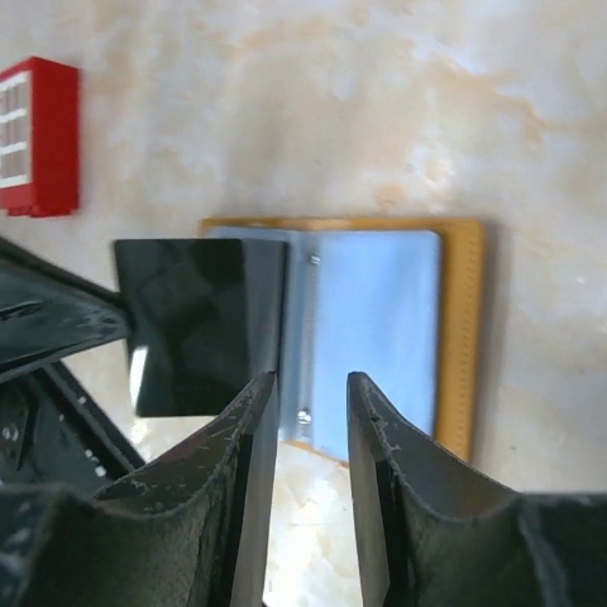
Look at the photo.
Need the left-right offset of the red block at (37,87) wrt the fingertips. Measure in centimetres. left by 18.4 cm
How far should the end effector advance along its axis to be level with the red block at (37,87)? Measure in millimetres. 258 mm
